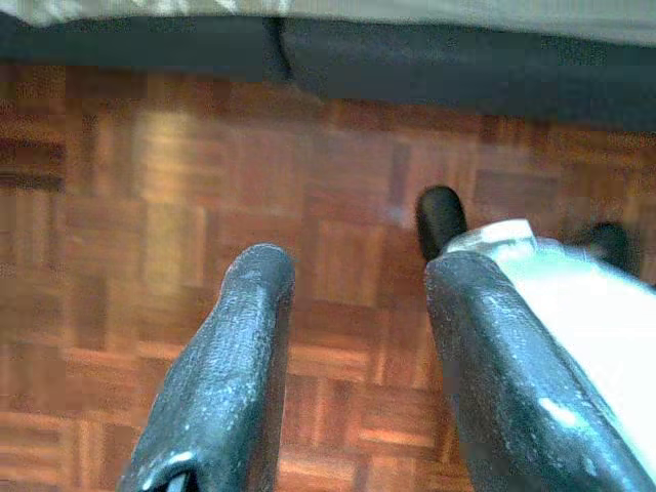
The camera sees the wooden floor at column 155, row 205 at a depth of 65.8 centimetres.
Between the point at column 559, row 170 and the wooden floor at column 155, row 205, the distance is 62.5 centimetres.
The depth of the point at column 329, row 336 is 67.6 centimetres.
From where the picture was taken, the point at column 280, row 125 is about 63.3 centimetres away.
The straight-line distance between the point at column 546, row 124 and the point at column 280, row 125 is 39.7 centimetres.
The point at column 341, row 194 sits 64.5 centimetres from the camera.
